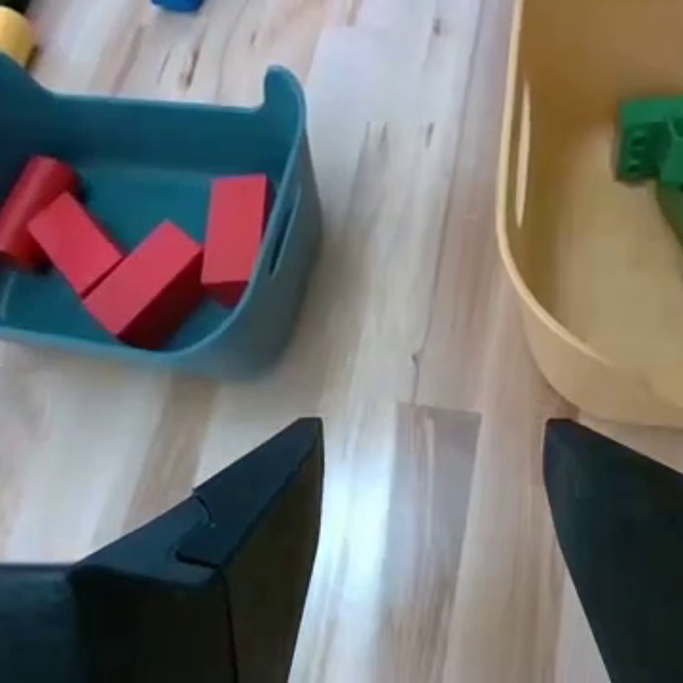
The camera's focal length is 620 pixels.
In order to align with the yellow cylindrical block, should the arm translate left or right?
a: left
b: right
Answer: a
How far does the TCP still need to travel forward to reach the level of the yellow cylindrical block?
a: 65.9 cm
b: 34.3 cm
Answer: b
